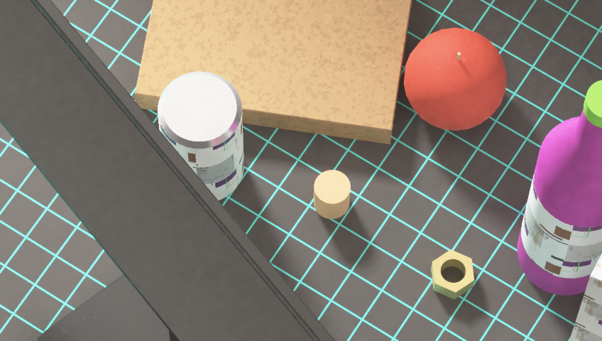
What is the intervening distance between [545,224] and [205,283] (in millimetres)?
365

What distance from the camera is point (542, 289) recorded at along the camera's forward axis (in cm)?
206.1

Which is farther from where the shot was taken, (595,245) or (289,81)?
(289,81)

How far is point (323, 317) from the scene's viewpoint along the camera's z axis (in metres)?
2.05

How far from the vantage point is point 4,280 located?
2061 mm

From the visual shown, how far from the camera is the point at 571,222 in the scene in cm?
191.7

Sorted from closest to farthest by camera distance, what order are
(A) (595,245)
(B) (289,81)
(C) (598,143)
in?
(C) (598,143) → (A) (595,245) → (B) (289,81)

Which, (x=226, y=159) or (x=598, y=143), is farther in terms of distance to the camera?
(x=226, y=159)

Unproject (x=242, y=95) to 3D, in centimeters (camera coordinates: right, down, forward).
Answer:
(-4.8, -6.2, 209.4)

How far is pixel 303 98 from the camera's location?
209.3 cm

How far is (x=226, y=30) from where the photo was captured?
2.12 metres

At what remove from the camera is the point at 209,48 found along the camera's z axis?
2110mm

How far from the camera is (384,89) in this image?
6.880ft

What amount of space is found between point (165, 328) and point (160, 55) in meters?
0.23

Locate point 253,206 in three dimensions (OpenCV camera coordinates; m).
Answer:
(-0.039, 0.029, 2.088)

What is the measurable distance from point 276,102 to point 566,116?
0.24m

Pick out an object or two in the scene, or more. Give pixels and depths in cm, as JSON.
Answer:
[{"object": "can", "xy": [205, 128], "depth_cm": 198.1}, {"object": "cylinder", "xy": [331, 194], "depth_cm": 205.6}]

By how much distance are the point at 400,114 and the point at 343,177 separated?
0.09 m
